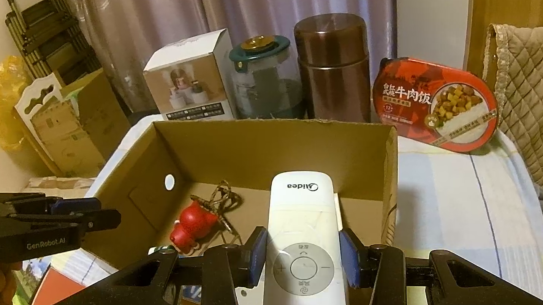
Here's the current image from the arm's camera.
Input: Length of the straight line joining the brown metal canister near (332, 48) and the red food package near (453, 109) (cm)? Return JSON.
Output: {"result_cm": 20.4}
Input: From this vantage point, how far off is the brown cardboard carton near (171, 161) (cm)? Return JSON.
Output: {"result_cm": 41.4}
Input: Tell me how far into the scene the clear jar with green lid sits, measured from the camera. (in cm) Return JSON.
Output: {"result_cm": 43.2}
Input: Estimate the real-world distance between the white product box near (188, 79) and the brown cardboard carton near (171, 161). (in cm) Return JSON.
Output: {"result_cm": 13.6}
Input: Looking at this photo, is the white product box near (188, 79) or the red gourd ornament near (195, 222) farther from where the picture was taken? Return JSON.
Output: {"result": "white product box"}
